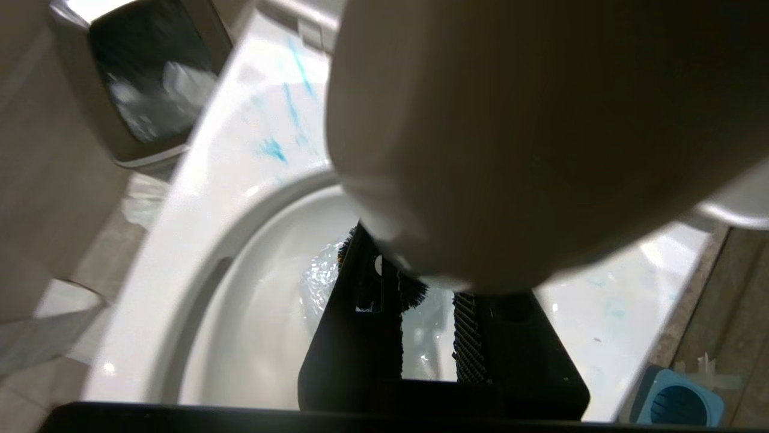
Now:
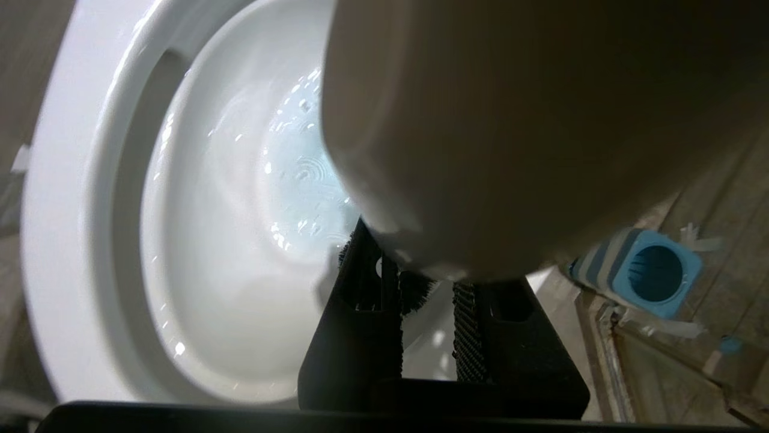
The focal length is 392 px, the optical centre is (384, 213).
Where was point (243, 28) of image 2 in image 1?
[284, 221]
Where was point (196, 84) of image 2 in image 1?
[238, 270]
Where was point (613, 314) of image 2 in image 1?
out of view
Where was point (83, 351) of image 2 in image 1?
out of view
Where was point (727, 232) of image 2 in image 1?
[744, 354]
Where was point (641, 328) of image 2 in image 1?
out of view
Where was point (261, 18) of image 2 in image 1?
[300, 211]
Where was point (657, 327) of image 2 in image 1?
out of view
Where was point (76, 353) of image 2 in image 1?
out of view
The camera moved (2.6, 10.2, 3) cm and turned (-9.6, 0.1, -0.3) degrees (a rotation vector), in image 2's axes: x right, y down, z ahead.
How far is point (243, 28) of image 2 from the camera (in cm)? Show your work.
In image 1: (284, 221)
Lens distortion: small
Without the rotation = (284, 221) rotated by (9.6, -0.1, 0.3) degrees = (282, 154)
Disparity in y = 154 - 28 = 126 px
Pixels from centre = 154 - 213 = -59 px
Depth = (focal length * move down - pixels from centre * move ahead) / disparity = (392 * 10.2 - (-59) * 3) / 126 = (3998.4 - (-177)) / 126 = 4175.4 / 126 = 33.1 cm
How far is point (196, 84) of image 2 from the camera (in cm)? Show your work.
In image 1: (238, 270)
Lens distortion: small
Without the rotation = (238, 270) rotated by (9.6, -0.1, 0.3) degrees = (239, 203)
Disparity in y = 203 - 84 = 119 px
Pixels from centre = 203 - 213 = -10 px
Depth = (focal length * move down - pixels from centre * move ahead) / disparity = (392 * 10.2 - (-10) * 3) / 119 = (3998.4 - (-30)) / 119 = 4028.4 / 119 = 33.9 cm
